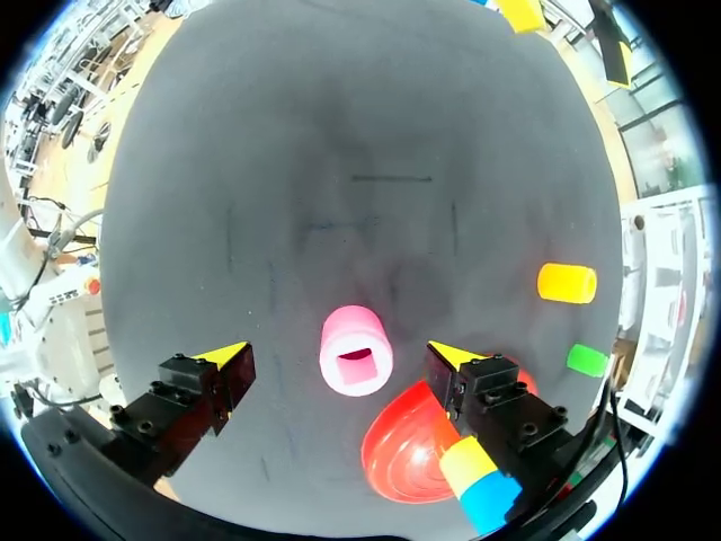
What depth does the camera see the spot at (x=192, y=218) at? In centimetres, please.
15.2cm
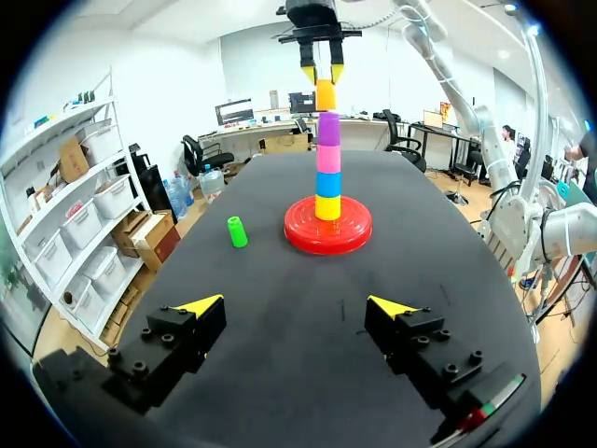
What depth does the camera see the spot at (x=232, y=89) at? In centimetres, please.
265.3cm
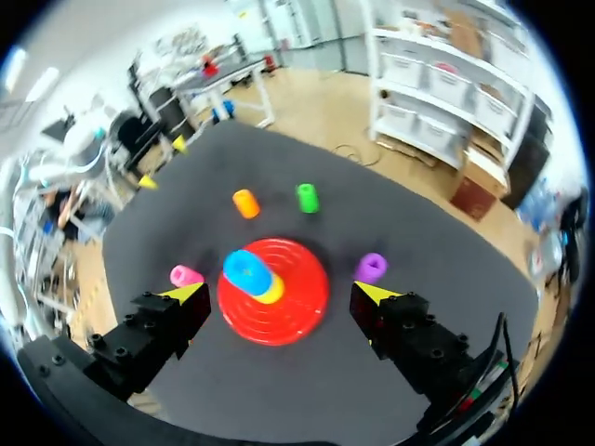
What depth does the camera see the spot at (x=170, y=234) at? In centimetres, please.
40.8cm
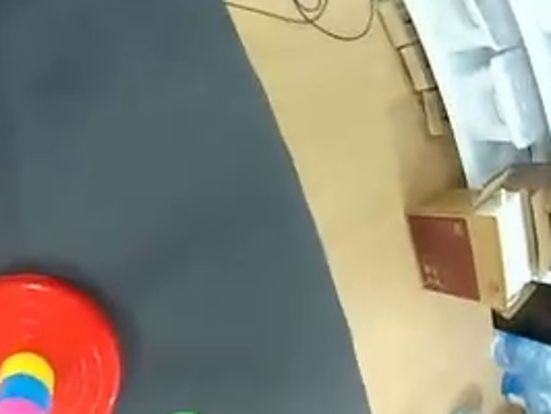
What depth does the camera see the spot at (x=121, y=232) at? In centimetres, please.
36.7cm
